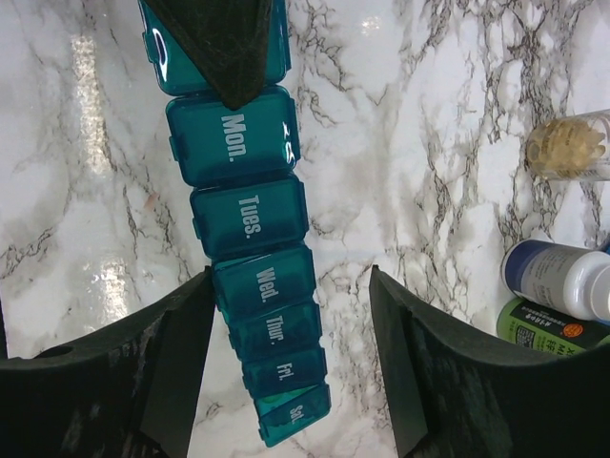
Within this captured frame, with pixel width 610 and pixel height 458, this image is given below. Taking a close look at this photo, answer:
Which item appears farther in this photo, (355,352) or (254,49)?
(355,352)

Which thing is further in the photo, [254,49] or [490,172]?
[490,172]

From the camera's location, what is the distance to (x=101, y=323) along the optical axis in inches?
9.62

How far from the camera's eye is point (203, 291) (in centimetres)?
13.0

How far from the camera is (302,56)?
10.02 inches

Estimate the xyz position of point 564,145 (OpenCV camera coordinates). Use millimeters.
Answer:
(190, -63, 274)

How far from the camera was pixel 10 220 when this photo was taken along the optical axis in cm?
22.4

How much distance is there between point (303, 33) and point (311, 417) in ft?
0.77

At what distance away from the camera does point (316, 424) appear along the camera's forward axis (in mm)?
293

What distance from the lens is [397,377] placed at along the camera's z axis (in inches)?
4.26

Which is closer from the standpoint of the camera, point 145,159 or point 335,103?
point 145,159

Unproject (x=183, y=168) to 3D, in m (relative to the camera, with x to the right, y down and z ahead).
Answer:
(-0.040, -0.020, 0.120)

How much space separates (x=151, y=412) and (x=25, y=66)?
0.752 ft

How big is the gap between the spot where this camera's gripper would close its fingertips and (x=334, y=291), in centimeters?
13.8

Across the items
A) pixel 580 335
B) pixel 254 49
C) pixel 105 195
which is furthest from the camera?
pixel 580 335

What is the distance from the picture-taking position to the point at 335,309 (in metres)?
0.28

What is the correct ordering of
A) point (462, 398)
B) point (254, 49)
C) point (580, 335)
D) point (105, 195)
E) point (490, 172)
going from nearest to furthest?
point (462, 398) → point (254, 49) → point (105, 195) → point (580, 335) → point (490, 172)

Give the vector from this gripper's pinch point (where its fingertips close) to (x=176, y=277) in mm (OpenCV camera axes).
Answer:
(-82, 12, 104)

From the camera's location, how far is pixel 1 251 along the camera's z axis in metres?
0.23

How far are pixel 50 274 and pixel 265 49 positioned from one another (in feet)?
0.70

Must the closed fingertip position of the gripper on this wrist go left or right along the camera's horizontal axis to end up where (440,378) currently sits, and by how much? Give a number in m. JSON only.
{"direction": "right", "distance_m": 0.032}

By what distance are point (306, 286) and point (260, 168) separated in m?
0.05

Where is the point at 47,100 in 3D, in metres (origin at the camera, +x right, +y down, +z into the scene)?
(-0.155, -0.078, 0.221)

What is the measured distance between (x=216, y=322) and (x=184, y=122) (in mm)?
181

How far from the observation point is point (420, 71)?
0.28m

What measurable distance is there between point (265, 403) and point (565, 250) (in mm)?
244

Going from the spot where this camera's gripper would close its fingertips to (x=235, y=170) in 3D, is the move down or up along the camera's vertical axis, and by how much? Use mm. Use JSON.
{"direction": "up", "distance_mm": 40}
